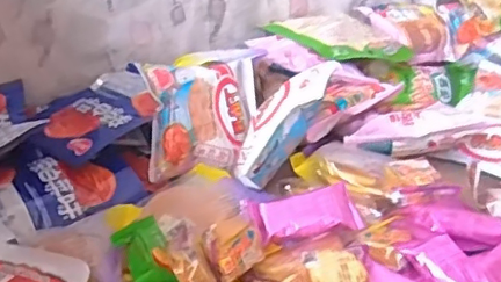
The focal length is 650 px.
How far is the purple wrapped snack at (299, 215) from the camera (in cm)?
52.7
